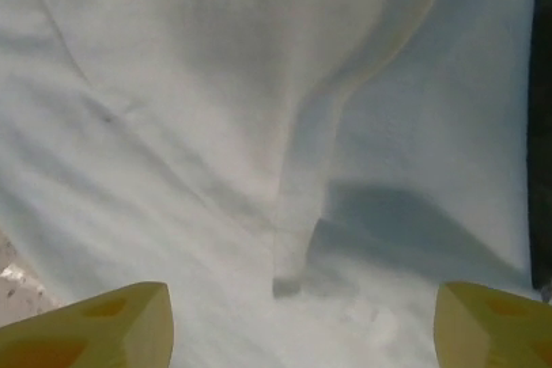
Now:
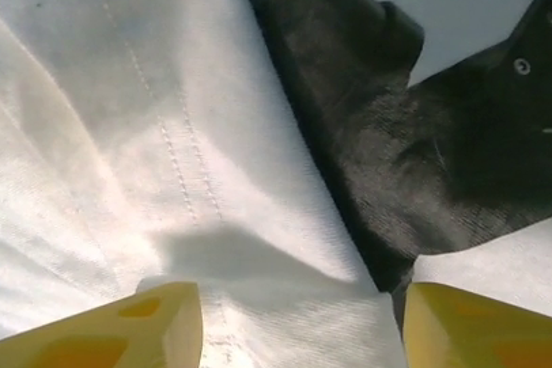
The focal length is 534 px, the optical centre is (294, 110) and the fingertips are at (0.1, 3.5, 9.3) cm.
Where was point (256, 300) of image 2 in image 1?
[405, 266]
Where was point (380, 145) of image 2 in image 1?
out of view
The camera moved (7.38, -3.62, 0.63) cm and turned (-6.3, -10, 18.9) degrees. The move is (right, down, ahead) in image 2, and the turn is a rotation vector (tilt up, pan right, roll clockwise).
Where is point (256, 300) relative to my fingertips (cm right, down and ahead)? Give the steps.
Match in image 1: (405, 266)
Lens distortion: small
With the camera's turn undone = (405, 266) rotated by (6.3, 10, -18.9) degrees = (539, 151)
Parallax in x = 539 - 256 = 283 px
Pixels from centre = 539 - 294 = 245 px
Depth = (focal length × move right - pixels from centre × move ahead) / parallax = (534 × 7.38 - 245 × 0.63) / 283 = (3940.92 - 154.35) / 283 = 3786.57 / 283 = 13.4 cm
Right of the camera = (x - centre x) × depth / focal length = (256 - 294) × 13.4 / 534 = -1.0 cm
Down from the camera = (y - centre y) × depth / focal length = (300 - 110) × 13.4 / 534 = 4.8 cm
Offset = (right, down, depth) - fingertips = (-1.0, 4.8, 13.4) - (0.1, 3.5, 9.3) = (-1.1, 1.3, 4.1) cm
Would closing now pinch that exact spot? no
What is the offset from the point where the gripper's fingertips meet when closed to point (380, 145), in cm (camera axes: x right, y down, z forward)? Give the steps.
Match in image 1: out of view, so can't triangulate
Depth by eye ≈ 10.9 cm
Right of the camera = (x - centre x) × depth / focal length = (380 - 294) × 10.9 / 534 = 1.8 cm
Down from the camera = (y - centre y) × depth / focal length = (145 - 110) × 10.9 / 534 = 0.7 cm
Offset = (right, down, depth) - fingertips = (1.8, 0.7, 10.9) - (0.1, 3.5, 9.3) = (1.7, -2.8, 1.6) cm
Would closing now pinch that exact spot? no
